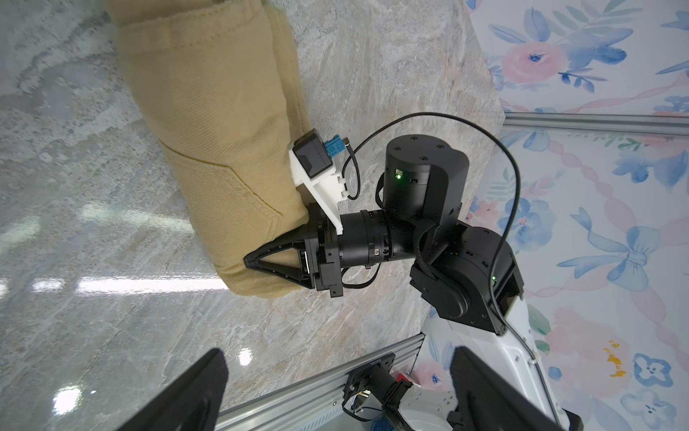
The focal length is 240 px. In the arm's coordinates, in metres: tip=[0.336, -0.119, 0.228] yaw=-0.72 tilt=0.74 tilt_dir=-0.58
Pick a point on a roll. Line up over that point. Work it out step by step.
Roll: pixel (224, 130)
Spot straight below the gripper: (214, 231)
Error right in the picture ≈ 0.009 m
Error up in the picture ≈ 0.077 m
Picture right, in the arm's axes = (cos(yaw), sin(yaw)) = (cos(-0.72), sin(-0.72)) = (0.752, -0.659)
Picture up, in the arm's axes = (-sin(yaw), cos(yaw)) = (0.659, 0.752)
Move = error right * picture right + error up * picture up = 0.009 * (0.752, -0.659) + 0.077 * (0.659, 0.752) = (0.058, 0.052) m
Goal = tip + move = (0.336, -0.119) + (0.058, 0.052) = (0.394, -0.067) m
Length of the move = sqrt(0.058^2 + 0.052^2) = 0.078 m
Already lined up (within 0.02 m)? 0.078 >= 0.02, so no
